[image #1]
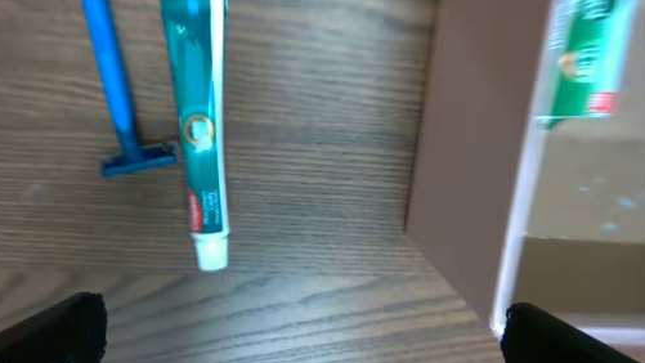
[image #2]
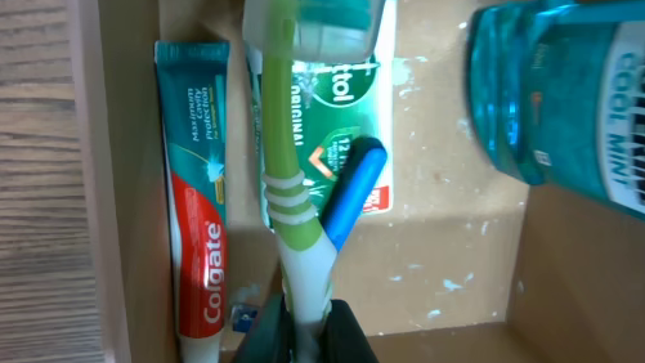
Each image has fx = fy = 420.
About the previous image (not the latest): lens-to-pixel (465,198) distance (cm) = 18.5
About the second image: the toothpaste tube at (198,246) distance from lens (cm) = 16.9
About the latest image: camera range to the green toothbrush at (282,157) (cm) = 7.9
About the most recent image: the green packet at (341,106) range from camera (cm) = 15.8
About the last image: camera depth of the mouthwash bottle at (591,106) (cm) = 13.8
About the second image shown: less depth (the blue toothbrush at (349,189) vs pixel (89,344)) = blue toothbrush at (349,189)
